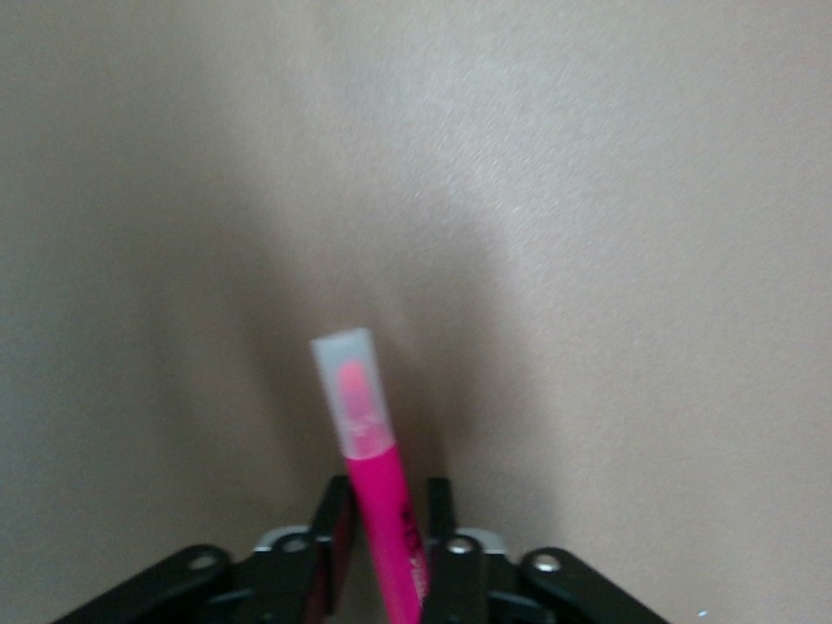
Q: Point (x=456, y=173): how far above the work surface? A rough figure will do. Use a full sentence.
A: Relative to the work surface, the height of point (x=456, y=173) is 0 mm.
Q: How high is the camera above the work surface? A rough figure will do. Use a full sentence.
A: The lens's height over the work surface is 145 mm.
